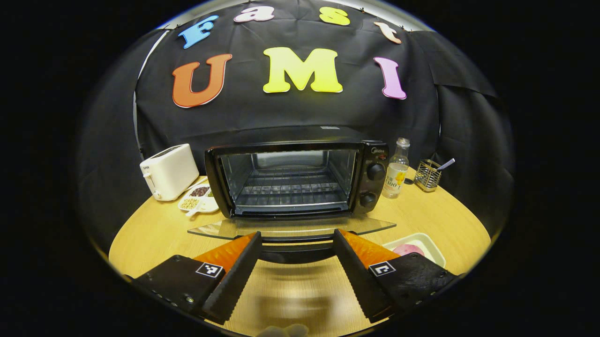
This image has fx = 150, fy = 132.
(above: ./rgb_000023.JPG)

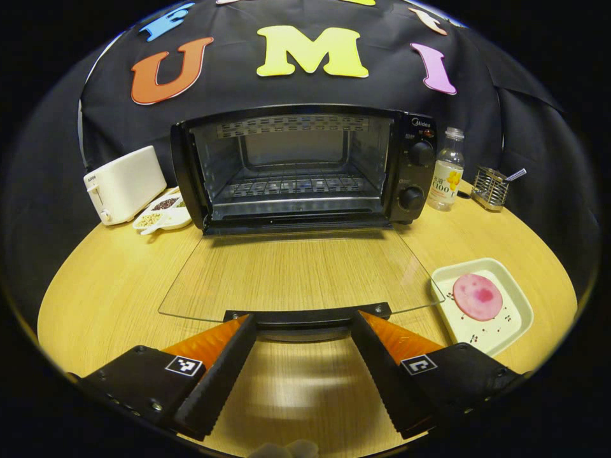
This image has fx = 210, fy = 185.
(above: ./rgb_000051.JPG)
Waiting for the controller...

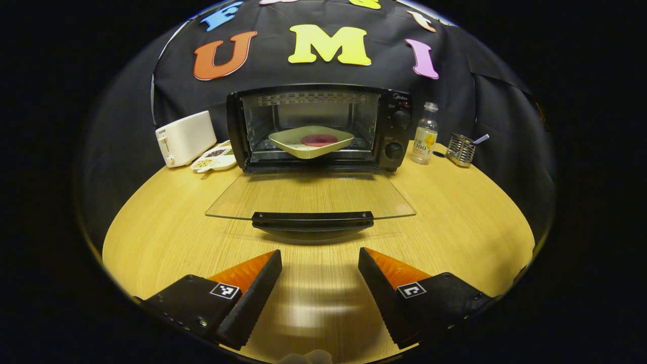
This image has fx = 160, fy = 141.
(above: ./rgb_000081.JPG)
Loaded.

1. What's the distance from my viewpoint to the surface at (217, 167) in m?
0.322 m
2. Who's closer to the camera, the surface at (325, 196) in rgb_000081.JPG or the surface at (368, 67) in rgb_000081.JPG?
the surface at (325, 196) in rgb_000081.JPG
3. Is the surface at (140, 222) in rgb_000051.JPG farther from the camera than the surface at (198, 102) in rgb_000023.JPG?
no
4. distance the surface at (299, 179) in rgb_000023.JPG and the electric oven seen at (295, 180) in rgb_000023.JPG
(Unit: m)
0.010 m
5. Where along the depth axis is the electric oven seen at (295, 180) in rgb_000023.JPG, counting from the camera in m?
0.391 m
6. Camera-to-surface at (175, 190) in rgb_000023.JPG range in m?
0.347 m
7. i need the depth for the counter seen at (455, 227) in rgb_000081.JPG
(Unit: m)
0.183 m
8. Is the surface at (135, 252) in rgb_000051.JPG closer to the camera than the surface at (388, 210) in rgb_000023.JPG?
yes
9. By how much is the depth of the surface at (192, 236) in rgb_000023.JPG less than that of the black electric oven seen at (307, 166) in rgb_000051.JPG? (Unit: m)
0.173 m
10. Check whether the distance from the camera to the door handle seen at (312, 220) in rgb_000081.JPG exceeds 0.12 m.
yes
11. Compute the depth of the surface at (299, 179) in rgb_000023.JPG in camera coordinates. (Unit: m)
0.394 m
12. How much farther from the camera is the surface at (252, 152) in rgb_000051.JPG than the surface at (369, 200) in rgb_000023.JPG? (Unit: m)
0.153 m
